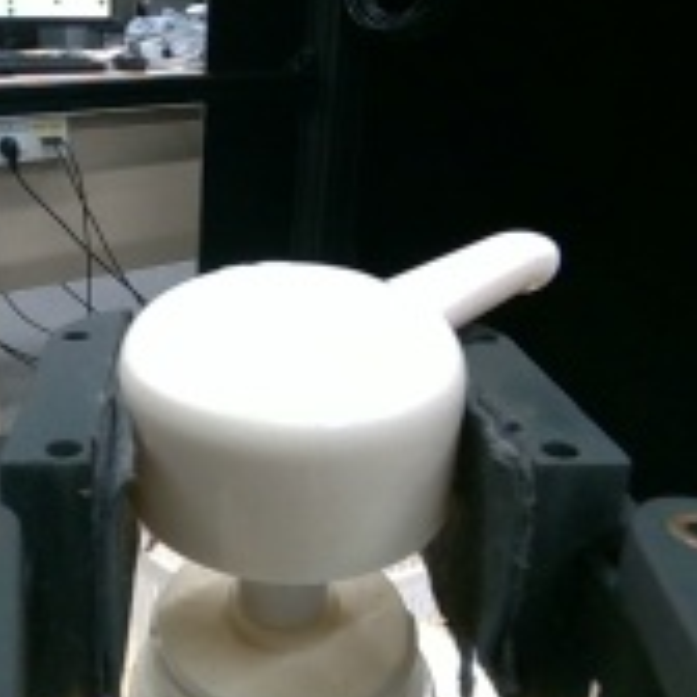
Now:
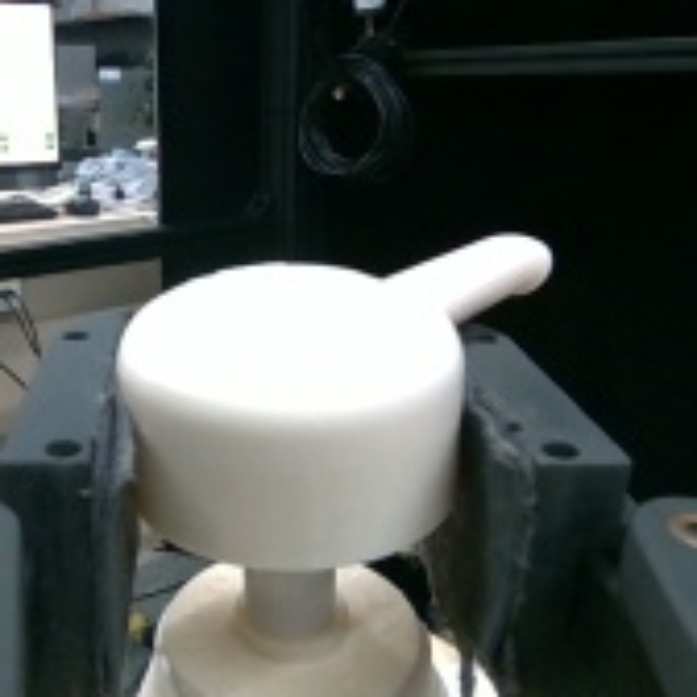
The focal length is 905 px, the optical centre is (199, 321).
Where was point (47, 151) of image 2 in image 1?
[98, 6]
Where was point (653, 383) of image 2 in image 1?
[667, 240]
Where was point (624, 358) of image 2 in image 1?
[642, 216]
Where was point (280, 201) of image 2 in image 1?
[323, 55]
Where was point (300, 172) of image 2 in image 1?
[345, 26]
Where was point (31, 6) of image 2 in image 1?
out of view
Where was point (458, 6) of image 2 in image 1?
out of view
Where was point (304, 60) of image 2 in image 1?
out of view
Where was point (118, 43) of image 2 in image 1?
out of view
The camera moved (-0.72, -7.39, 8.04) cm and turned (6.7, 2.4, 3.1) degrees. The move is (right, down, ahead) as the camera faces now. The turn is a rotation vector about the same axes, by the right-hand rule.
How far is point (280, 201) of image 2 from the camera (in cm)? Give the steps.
Same point in image 1: (323, 55)
Lens distortion: small
Corrected for the turn = (323, 55) rotated by (-6.7, -2.4, -3.1) degrees = (270, 162)
Parallax in y = 162 - 201 = -39 px
Pixels from centre = 162 - 321 = -159 px
Depth = (focal length * move down - pixels from centre * move ahead) / parallax = (905 * (-7.39) - (-159) * 8.04) / (-39) = (-6687.95 - (-1278.36)) / (-39) = -5409.59 / (-39) = 138.7 cm
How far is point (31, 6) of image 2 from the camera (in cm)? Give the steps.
Same point in image 1: out of view, so can't triangulate
Estimated depth ≈ 188.4 cm
